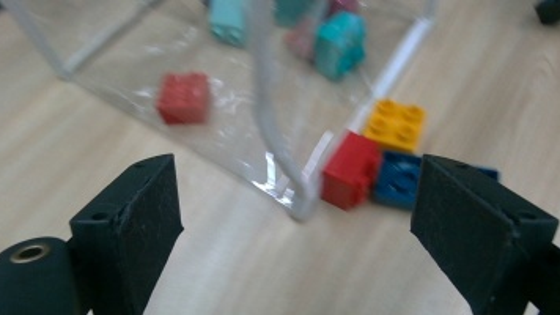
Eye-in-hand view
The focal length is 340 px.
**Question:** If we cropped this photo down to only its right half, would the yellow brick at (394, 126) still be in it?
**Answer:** yes

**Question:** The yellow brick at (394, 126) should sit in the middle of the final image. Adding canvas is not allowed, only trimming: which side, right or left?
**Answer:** left

